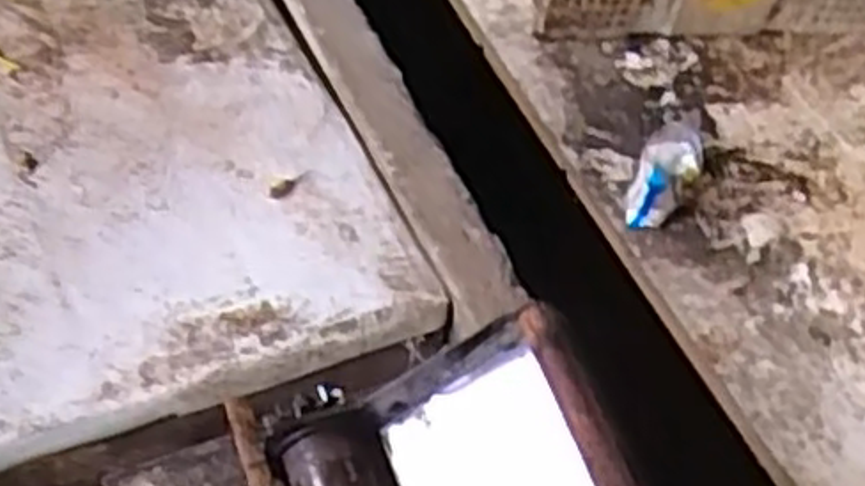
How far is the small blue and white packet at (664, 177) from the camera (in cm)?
117.7
